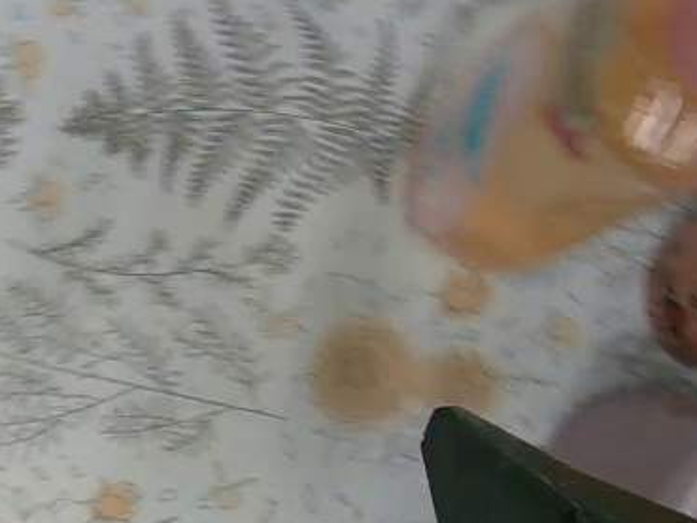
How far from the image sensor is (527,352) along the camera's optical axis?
1.203 ft

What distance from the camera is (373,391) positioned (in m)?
0.352

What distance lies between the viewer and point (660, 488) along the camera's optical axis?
29.0 centimetres

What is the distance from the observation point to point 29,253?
328 millimetres

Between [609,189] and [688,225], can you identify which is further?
[688,225]

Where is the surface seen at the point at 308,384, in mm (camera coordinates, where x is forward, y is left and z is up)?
(347, 18, -52)

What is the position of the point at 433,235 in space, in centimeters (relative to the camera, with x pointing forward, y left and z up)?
(32.5, -3.1, 1.0)

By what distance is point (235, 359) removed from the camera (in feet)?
1.122

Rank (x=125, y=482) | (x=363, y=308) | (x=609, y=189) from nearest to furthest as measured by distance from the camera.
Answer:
(x=609, y=189) < (x=125, y=482) < (x=363, y=308)

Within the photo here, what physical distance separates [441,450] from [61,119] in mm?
251

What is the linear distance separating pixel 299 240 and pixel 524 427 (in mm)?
125

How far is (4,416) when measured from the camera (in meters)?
0.321

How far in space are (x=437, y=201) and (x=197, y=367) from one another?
119 millimetres

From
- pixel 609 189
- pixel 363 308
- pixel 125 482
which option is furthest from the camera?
pixel 363 308

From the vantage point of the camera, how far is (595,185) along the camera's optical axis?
8.77 inches

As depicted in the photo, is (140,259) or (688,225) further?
(688,225)

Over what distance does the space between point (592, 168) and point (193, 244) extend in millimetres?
177

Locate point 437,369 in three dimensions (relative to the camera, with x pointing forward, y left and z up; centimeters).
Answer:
(35.9, -3.6, -4.6)

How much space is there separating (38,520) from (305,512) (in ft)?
0.371

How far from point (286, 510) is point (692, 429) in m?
0.156

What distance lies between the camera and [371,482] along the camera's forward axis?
1.146 feet

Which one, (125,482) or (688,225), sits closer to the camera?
(125,482)

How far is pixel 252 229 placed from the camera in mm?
347
